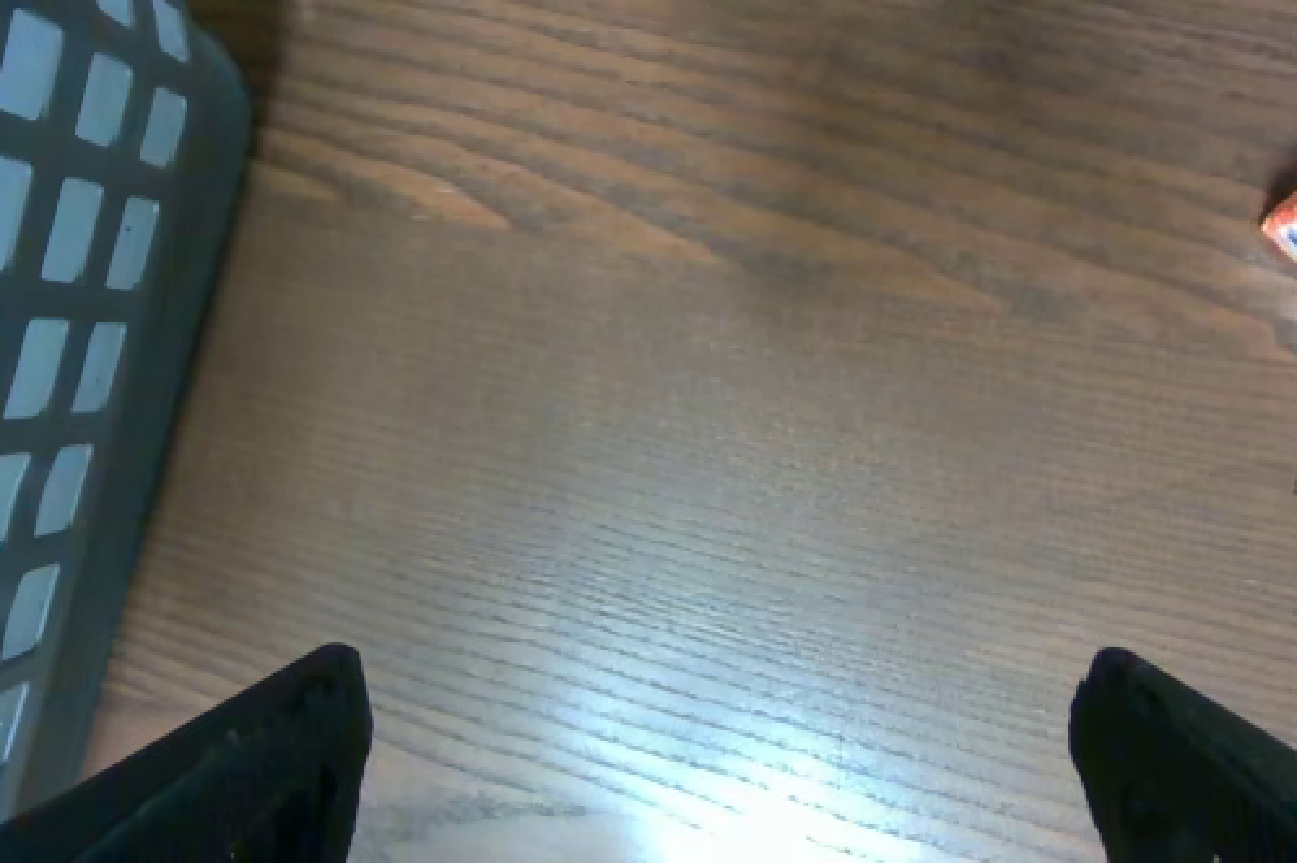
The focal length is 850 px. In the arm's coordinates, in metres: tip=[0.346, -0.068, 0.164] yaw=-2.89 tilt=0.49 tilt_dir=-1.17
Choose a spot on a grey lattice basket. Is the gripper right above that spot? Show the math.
Grey lattice basket: at (61, 92)
Where the gripper would land: (757, 518)
Offset right in the picture ≈ -0.163 m
Offset up in the picture ≈ 0.108 m
Picture right, in the arm's axes = (cos(yaw), sin(yaw)) = (cos(-2.89), sin(-2.89)) = (-0.969, -0.249)
Picture up, in the arm's axes = (-sin(yaw), cos(yaw)) = (0.249, -0.969)
Move = offset right × picture right + offset up × picture up = -0.163 × (-0.969, -0.249) + 0.108 × (0.249, -0.969) = (0.185, -0.064) m
Target = tip + move = (0.346, -0.068) + (0.185, -0.064) = (0.531, -0.132) m
Length of the move = √(0.185² + (-0.064)²) = 0.196 m
Lined up (within 0.02 m)? 0.196 ≥ 0.02, so no
